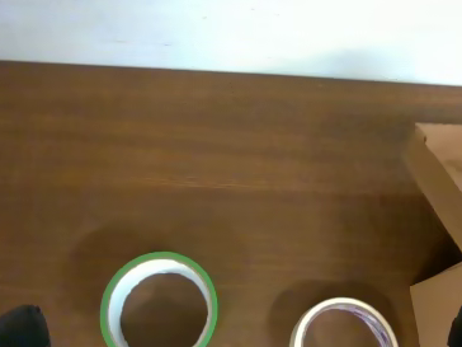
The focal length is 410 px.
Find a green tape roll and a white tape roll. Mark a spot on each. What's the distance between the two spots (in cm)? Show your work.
Green tape roll: at (155, 262), depth ≈ 33.4 cm
White tape roll: at (344, 304), depth ≈ 36.1 cm
Offset in the image plane ≈ 16.5 cm
Depth offset = 36.1 − 33.4 = 2.7 cm
Total distance = √(offset in the image plane² + depth offset²) = √(16.5² + 2.7²) = 16.7 cm
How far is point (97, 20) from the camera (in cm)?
41.0
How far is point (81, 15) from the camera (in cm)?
40.5
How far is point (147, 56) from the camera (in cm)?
45.8
